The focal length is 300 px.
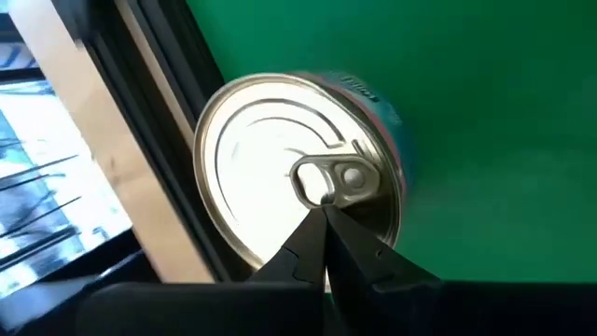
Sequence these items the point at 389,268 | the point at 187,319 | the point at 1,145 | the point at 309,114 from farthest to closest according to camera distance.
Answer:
1. the point at 1,145
2. the point at 309,114
3. the point at 389,268
4. the point at 187,319

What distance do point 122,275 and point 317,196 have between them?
16.28 inches

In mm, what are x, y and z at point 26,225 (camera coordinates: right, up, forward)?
(-1729, -344, 1883)

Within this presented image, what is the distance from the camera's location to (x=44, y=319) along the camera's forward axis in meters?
0.363

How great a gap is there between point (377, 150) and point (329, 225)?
0.134ft

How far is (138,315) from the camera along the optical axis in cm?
3.4

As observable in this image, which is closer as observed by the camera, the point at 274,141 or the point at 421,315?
the point at 421,315

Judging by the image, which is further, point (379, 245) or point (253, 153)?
point (253, 153)

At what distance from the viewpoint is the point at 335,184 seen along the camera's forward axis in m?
0.124

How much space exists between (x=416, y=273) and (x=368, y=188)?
0.199ft

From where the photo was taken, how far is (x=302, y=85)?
112mm

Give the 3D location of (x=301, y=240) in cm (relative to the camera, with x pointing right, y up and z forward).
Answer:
(0.0, -1.8, 7.7)

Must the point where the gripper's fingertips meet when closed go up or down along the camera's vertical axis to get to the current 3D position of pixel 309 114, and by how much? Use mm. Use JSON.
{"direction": "up", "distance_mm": 41}

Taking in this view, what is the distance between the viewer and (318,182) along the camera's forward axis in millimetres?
127

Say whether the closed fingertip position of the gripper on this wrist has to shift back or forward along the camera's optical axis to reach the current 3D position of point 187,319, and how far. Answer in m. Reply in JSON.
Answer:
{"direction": "back", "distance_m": 0.075}

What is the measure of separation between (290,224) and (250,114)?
5.1 cm

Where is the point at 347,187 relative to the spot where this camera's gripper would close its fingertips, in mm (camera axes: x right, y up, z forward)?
(9, 12, 13)

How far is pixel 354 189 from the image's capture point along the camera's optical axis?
122 millimetres

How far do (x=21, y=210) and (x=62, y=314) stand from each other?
6.907ft

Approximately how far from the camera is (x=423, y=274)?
0.061m

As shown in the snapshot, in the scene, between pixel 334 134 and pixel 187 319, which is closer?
pixel 187 319

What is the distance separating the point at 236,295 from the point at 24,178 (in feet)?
8.456

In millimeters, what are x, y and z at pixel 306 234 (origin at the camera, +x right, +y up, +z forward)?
(1, -17, 81)

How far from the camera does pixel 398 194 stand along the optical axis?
0.118 metres

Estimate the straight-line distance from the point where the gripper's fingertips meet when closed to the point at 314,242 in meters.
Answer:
0.033

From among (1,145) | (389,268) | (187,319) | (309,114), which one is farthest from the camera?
(1,145)

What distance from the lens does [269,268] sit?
0.208 feet
